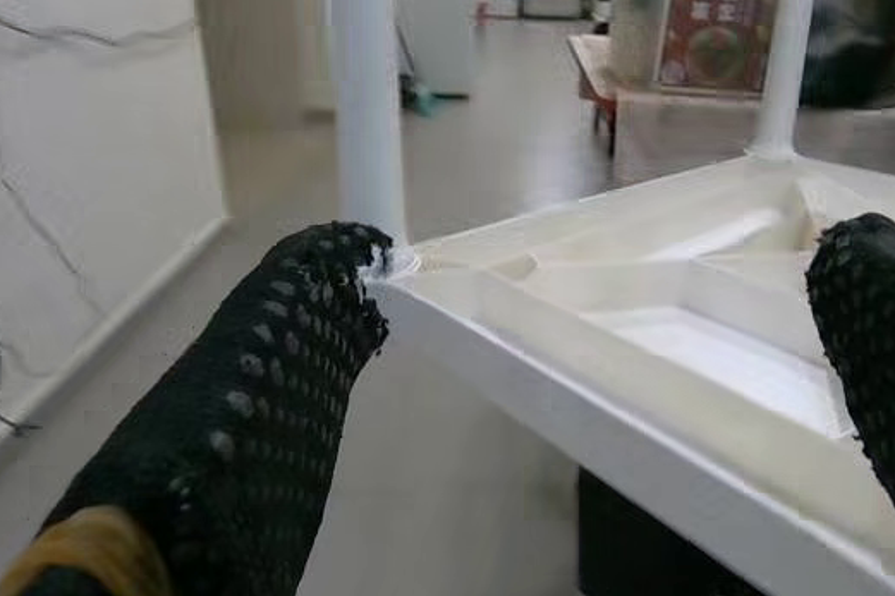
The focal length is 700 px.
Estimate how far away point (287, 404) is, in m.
0.071
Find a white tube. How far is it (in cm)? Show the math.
Location: (370, 165)
Edge pixels: (328, 28), (393, 25)
Apparent span = sqrt((393 - 328)**2 + (28 - 25)**2) = 65 px
Actual span ~ 3.3 cm
Depth = focal length * actual span / apparent span = 700 * 3.3 / 65 = 35.5 cm
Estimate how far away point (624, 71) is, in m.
1.140
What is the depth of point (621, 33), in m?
1.148
